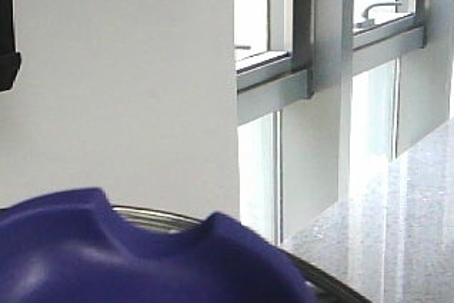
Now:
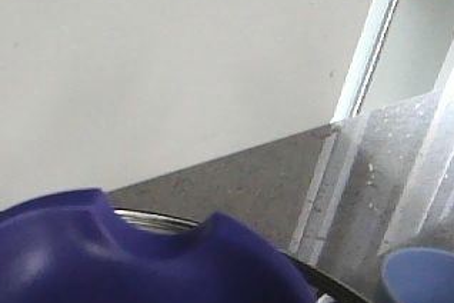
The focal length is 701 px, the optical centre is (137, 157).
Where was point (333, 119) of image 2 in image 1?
hidden
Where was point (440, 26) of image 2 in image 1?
[324, 132]
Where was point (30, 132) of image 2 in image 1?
out of view
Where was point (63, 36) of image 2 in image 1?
out of view
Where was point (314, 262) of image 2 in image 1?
out of view
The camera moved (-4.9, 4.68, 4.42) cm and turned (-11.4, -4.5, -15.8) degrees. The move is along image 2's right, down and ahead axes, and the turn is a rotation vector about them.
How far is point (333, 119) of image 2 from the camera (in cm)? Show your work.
In image 1: hidden, so can't triangulate
Depth by eye ≈ 81.1 cm
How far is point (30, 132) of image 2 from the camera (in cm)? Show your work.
In image 1: out of view, so can't triangulate
Depth by eye ≈ 49.9 cm
